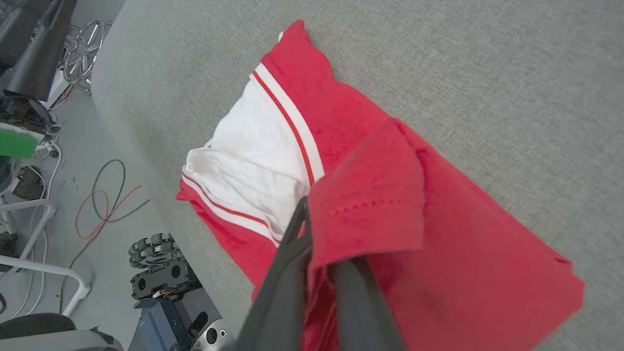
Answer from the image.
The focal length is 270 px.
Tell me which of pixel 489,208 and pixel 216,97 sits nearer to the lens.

pixel 489,208

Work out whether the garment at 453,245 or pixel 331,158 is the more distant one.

pixel 331,158

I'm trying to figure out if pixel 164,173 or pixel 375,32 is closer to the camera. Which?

pixel 375,32

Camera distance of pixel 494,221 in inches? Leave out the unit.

5.5

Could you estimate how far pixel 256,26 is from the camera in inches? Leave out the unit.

10.2

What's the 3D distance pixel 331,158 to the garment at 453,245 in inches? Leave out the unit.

3.5

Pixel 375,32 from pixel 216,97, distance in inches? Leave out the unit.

6.3

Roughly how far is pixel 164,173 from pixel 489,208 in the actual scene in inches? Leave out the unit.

12.0

